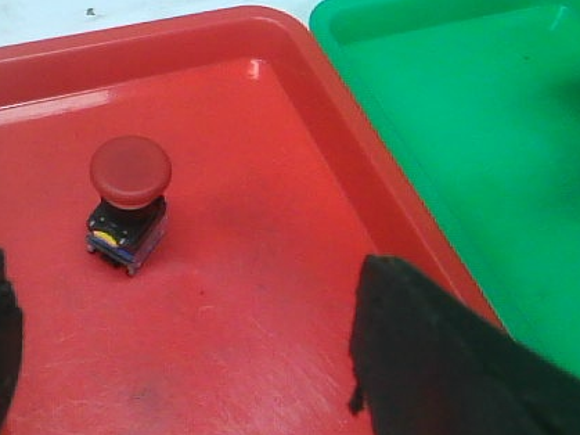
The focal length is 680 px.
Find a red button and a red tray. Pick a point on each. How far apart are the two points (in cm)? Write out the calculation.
Red button: pixel (129, 166), depth: about 31.6 cm
Red tray: pixel (190, 381), depth: about 33.1 cm
Gap in the image plane: about 10.8 cm
Depth gap = 33.1 - 31.6 = 1.5 cm
Distance = sqrt(gap in the image plane^2 + depth gap^2) = sqrt(10.8^2 + 1.5^2) = 10.9 cm
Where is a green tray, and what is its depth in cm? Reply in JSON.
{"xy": [494, 76], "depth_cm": 49.0}
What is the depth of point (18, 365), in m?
0.106
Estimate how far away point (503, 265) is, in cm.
39.2
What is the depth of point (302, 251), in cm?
38.2
